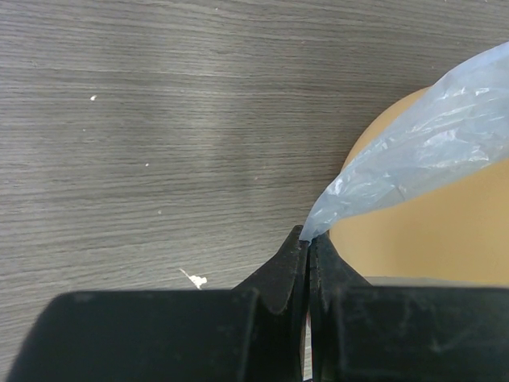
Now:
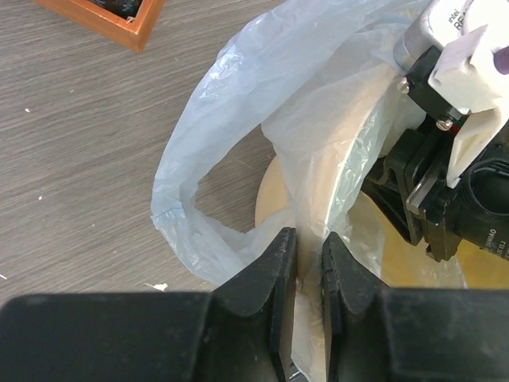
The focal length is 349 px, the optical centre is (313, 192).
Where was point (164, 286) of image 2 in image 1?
[202, 281]
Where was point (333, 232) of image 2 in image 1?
moved
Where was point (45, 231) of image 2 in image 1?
[79, 148]
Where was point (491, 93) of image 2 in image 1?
out of view
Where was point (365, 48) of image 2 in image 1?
out of view
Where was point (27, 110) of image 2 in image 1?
out of view
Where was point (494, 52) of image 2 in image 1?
out of view
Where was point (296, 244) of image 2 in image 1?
moved
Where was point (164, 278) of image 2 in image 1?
[207, 271]
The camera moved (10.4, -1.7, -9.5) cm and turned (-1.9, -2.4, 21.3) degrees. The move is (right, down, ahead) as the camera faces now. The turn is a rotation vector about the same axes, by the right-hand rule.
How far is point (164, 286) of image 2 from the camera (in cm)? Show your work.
Match in image 1: (202, 281)
Lens distortion: small
Corrected for the turn = (202, 281) rotated by (1.9, 2.4, -21.3) degrees = (255, 299)
Disparity in x = 255 − 164 = 91 px
Pixels from centre = 255 − 313 = -58 px
Depth = (focal length × move right − pixels from centre × move ahead) ÷ disparity = (349 × 10.4 − (-58) × (-9.5)) ÷ 91 = (3629.6 − 551) ÷ 91 = 3078.6 ÷ 91 = 33.8 cm
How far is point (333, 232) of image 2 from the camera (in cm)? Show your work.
Match in image 1: it moved, so can't triangulate
Estimated depth ≈ 13.3 cm
